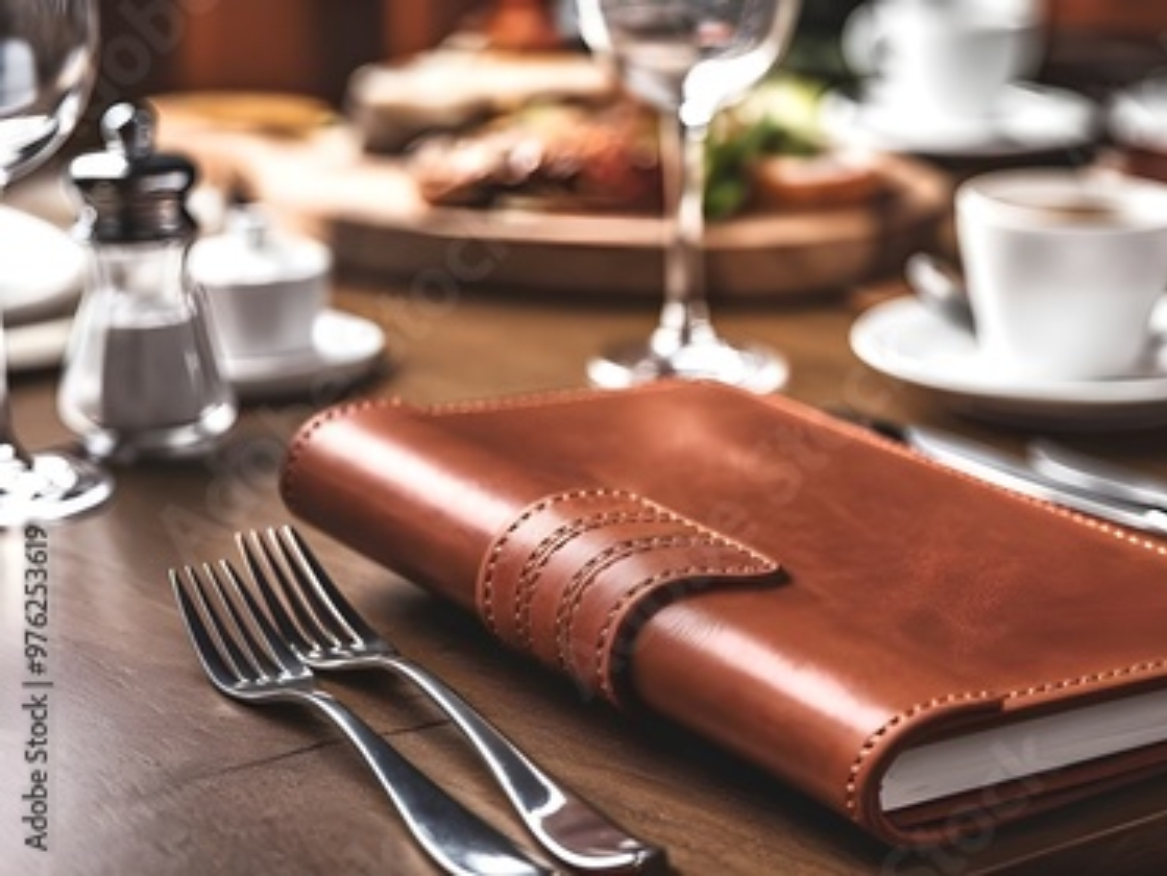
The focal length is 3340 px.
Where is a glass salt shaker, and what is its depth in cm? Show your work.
Location: (139, 305)
Opposite edges: (126, 104), (151, 455)
Span in pixels = √((151 − 126)² + (455 − 104)²) = 352 px
Actual span ≈ 10.0 cm
Depth = focal length × actual span ÷ span in pixels = 3340 × 10.0 ÷ 352 = 94.9 cm
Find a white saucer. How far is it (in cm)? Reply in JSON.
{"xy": [1071, 402], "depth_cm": 97.2}
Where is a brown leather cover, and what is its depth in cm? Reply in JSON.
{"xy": [789, 580], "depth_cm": 76.9}
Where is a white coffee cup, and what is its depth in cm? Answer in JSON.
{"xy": [1080, 270], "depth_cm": 99.9}
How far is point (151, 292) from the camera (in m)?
0.95
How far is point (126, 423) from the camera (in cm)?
95.1
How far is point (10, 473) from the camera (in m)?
0.92
